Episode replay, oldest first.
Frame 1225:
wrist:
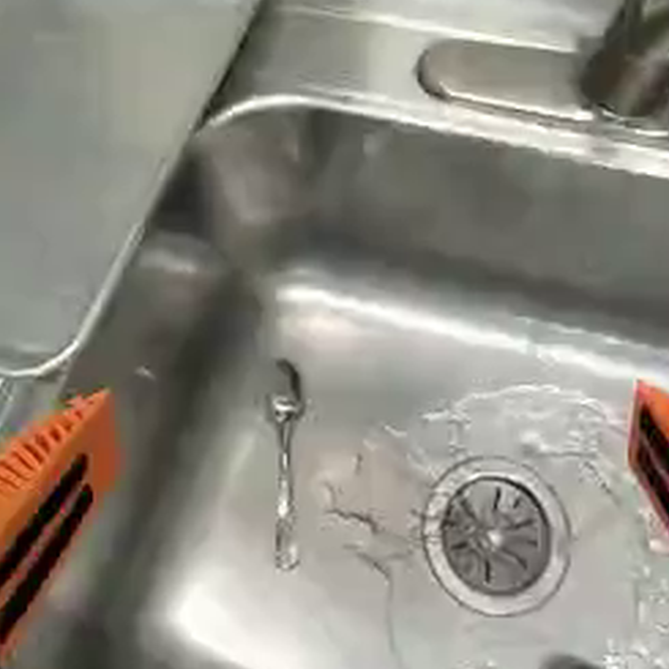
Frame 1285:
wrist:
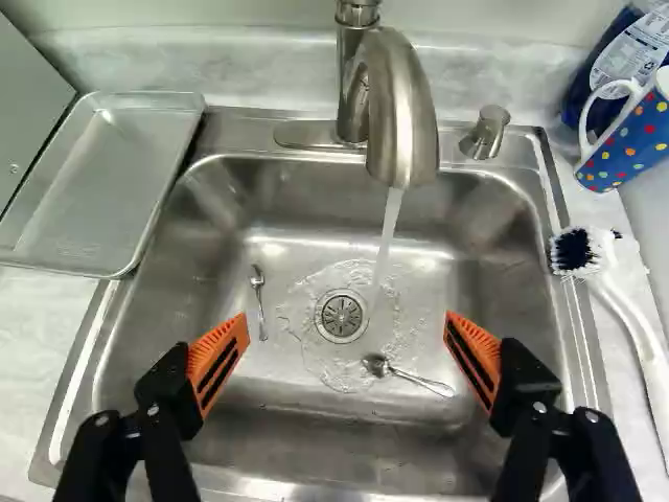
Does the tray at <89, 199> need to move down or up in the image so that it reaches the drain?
Down
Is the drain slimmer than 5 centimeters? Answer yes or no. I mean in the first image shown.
No
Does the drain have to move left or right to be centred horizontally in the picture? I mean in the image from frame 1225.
Left
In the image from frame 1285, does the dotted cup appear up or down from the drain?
Up
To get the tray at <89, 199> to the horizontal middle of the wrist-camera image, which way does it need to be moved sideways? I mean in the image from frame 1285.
Right
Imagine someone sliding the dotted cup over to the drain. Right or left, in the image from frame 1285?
Left
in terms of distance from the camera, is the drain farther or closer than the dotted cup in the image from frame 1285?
Farther
